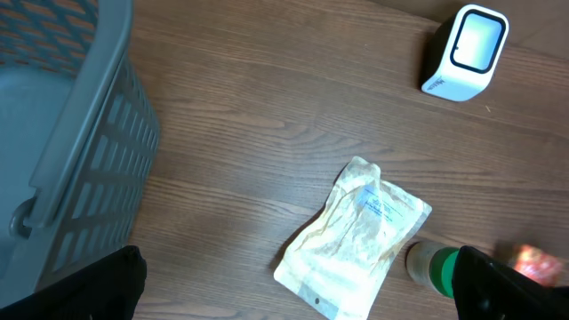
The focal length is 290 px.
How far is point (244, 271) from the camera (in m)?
0.42
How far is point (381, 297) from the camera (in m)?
0.44
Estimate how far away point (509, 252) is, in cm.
48.2
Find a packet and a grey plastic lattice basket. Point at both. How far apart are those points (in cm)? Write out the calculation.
Packet: pixel (332, 268), depth: about 41.1 cm
Grey plastic lattice basket: pixel (80, 128), depth: about 16.0 cm
Difference in the image plane: about 25.0 cm
Depth difference = 41.1 - 16.0 = 25.1 cm
Straight-line distance = sqrt(difference in the image plane^2 + depth difference^2) = sqrt(25.0^2 + 25.1^2) = 35.4 cm
